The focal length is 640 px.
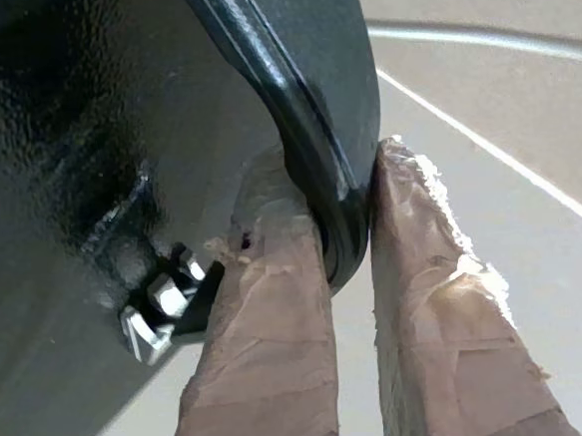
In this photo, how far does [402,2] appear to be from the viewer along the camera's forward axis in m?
0.40

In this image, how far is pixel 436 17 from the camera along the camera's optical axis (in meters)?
0.39

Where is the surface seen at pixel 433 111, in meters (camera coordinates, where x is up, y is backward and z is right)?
(0.085, -0.509, 0.113)

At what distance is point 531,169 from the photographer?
0.48m

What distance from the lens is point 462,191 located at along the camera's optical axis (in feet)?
1.64

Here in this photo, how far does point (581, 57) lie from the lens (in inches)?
13.41

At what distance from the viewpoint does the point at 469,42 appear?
1.280ft

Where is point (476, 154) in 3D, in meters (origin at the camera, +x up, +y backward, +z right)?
(0.050, -0.507, 0.147)

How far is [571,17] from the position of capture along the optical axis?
0.32m

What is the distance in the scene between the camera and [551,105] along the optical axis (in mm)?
397

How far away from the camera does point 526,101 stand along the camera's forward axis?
41.1cm
